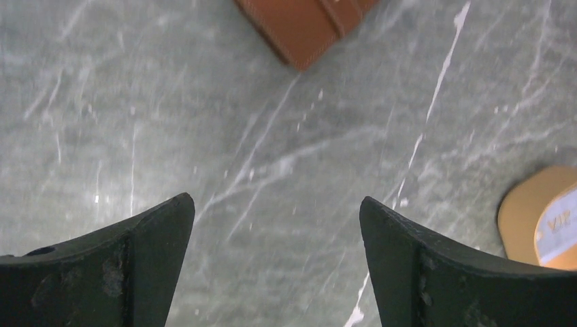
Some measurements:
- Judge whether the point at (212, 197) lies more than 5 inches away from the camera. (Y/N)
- Y.
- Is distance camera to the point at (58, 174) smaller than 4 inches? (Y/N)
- N.
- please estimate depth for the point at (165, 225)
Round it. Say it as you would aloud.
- Four inches.
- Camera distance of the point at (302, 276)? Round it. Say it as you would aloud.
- Eleven inches.
